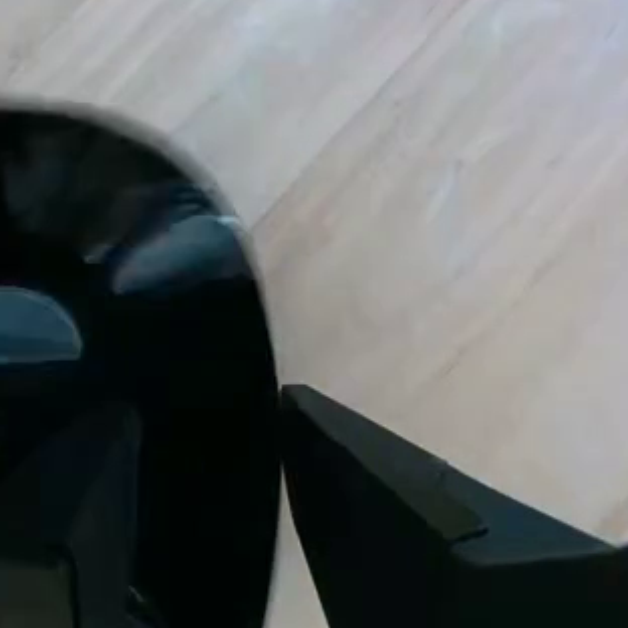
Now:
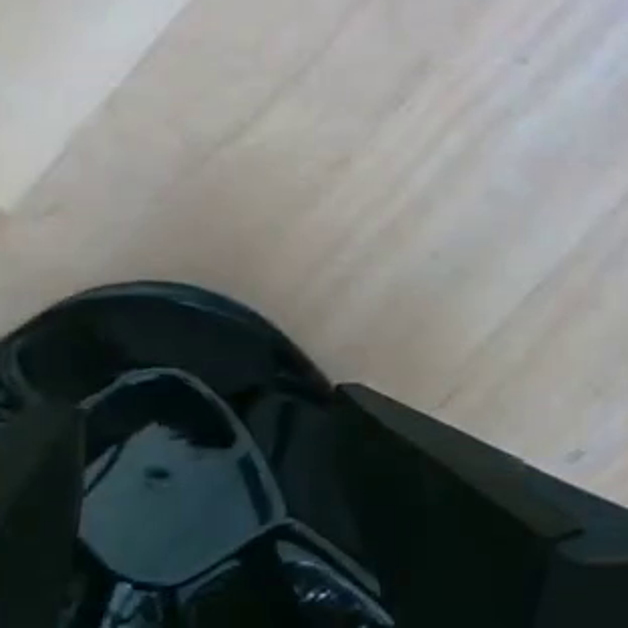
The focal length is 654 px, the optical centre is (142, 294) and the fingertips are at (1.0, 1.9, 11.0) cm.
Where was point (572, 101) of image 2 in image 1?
[295, 1]
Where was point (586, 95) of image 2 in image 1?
out of view
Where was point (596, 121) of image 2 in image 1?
[321, 27]
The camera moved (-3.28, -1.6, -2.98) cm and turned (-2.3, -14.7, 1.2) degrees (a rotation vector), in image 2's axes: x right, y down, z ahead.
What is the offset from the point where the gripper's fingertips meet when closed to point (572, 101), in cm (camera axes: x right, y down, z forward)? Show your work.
Match in image 1: (295, 1)
Lens distortion: small
Corrected for the turn = (295, 1) rotated by (2.3, 14.7, -1.2) degrees = (486, -69)
Parallax in y = -69 - 101 = -170 px
Pixels from centre = -69 - 294 = -363 px
Depth = (focal length * move down - pixels from centre * move ahead) / parallax = (654 * (-1.6) - (-363) * (-2.98)) / (-170) = (-1046.4 - 1081.74) / (-170) = -2128.14 / (-170) = 12.5 cm
Right of the camera = (x - centre x) * depth / focal length = (572 - 142) * 12.5 / 654 = 8.2 cm
Down from the camera = (y - centre y) * depth / focal length = (101 - 294) * 12.5 / 654 = -3.7 cm
From the fingertips = (right, down, depth) - fingertips = (8.2, -3.7, 12.5) - (1.0, 1.9, 11.0) = (7.2, -5.6, 1.5) cm
Between the fingers? no
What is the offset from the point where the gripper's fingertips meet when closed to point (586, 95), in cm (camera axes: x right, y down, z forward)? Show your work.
Match in image 1: out of view, so can't triangulate
Depth ~ 12.5 cm
Right of the camera = (x - centre x) * depth / focal length = (586 - 142) * 12.5 / 654 = 8.5 cm
Down from the camera = (y - centre y) * depth / focal length = (95 - 294) * 12.5 / 654 = -3.8 cm
From the fingertips = (right, down, depth) - fingertips = (8.5, -3.8, 12.5) - (1.0, 1.9, 11.0) = (7.5, -5.7, 1.5) cm
Between the fingers? no
